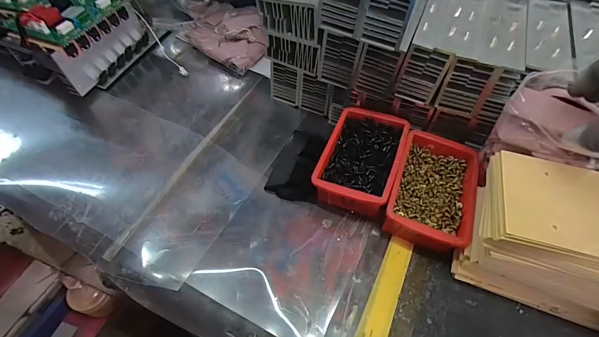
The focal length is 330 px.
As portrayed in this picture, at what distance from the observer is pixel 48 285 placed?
2.212 ft

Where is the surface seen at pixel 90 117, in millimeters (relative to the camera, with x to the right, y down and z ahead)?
(-339, -83, 533)

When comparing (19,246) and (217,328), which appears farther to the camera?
(19,246)

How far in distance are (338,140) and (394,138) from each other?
3.11 inches

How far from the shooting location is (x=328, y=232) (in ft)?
1.393

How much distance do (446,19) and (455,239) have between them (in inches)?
10.42

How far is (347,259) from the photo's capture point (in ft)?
1.320

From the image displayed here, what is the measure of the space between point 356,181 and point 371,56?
15.8 cm

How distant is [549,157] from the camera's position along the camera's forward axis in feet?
1.107

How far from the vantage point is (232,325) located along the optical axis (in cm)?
35.9

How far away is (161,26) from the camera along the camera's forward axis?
1.926 feet

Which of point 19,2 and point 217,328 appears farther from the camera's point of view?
point 19,2

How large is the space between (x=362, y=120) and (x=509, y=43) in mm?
197

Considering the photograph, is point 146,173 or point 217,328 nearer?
point 217,328

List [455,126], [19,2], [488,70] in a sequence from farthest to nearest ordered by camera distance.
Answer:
1. [19,2]
2. [455,126]
3. [488,70]

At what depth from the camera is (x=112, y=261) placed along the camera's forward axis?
0.404m

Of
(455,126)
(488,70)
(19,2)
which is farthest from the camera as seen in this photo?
(19,2)

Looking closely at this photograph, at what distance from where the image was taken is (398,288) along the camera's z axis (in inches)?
15.11

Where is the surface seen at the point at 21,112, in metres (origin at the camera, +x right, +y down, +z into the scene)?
(-0.456, -0.091, 0.540)

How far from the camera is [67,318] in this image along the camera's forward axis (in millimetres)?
711

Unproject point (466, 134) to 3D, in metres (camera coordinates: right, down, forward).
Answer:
(0.232, -0.047, 0.451)

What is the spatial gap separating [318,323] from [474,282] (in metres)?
0.189

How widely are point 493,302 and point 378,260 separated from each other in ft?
0.455
